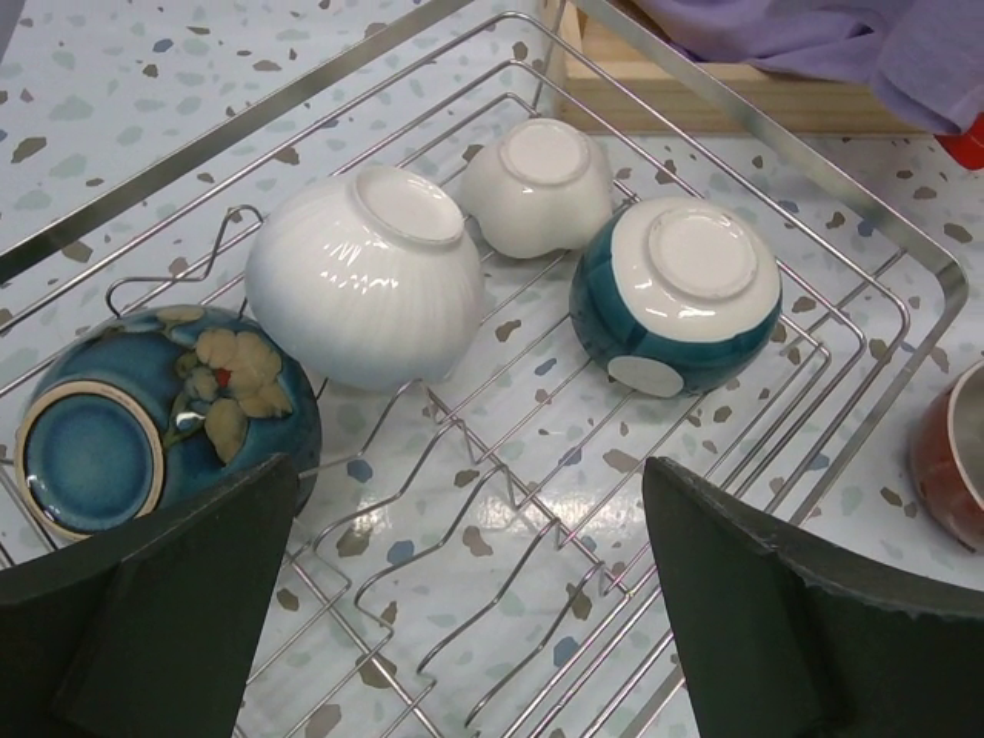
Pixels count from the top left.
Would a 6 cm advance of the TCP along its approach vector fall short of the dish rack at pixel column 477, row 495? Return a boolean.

True

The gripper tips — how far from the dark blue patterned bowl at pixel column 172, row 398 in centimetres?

13.5

